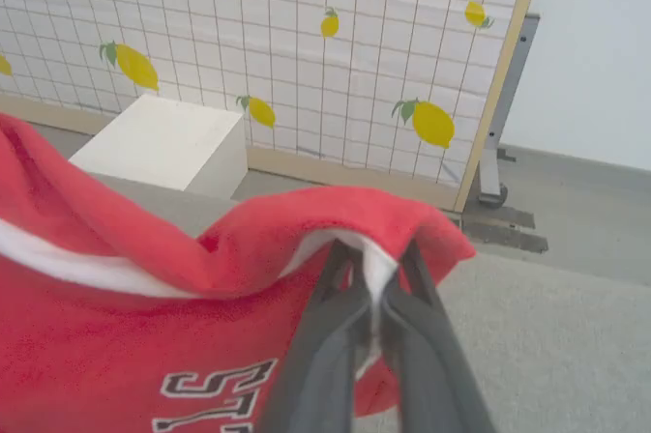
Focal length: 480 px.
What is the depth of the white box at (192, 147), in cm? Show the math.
Actual size ≈ 27.2 cm
Endpoints: (102, 130), (246, 158)
Size in the image = √((246 - 102)² + (158 - 130)²) = 147 px
Distance from the camera = focal length × actual size / size in the image = 480 × 27.2 / 147 = 88.8 cm
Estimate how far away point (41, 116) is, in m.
1.10
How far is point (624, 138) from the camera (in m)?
1.01
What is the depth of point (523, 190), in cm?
106.6
